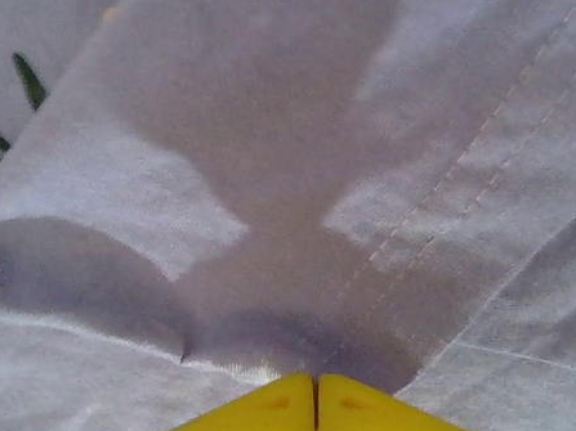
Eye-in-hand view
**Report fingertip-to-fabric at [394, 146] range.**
0.049 meters.

